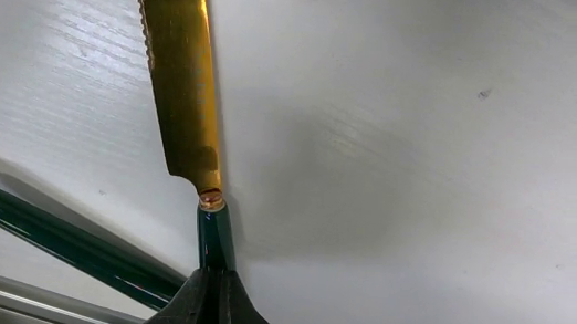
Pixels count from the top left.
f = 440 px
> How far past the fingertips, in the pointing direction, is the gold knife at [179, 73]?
The gold knife at [179, 73] is 2.1 centimeters ahead.
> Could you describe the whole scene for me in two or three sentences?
A knife with a shiny gold blade and a dark green handle lies on a pale surface with a faint wood-grain texture. Black gripper tips reach in from the bottom edge, over the knife's handle. A glossy dark green rod and a silvery metallic piece are partly visible in the lower left.
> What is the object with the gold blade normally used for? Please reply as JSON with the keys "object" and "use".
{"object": "knife", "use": "cutting food"}
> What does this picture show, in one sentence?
It shows a gold-bladed knife with a green handle lying on a pale surface, with black gripper tips at its handle.
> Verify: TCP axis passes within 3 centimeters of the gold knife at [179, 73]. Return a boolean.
false
